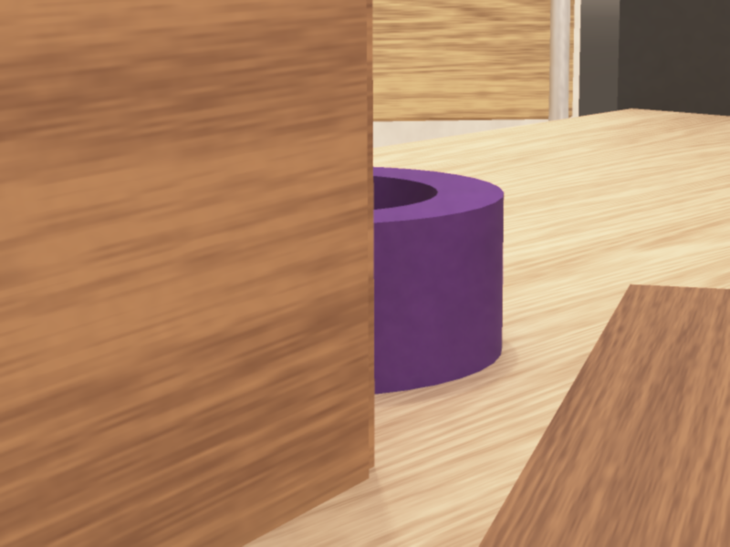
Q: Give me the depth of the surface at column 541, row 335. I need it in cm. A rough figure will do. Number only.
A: 54
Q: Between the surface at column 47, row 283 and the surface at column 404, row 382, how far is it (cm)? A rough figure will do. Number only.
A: 19
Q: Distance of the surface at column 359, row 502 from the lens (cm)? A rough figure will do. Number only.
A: 39
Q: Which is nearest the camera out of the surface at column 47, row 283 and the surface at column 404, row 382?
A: surface at column 47, row 283
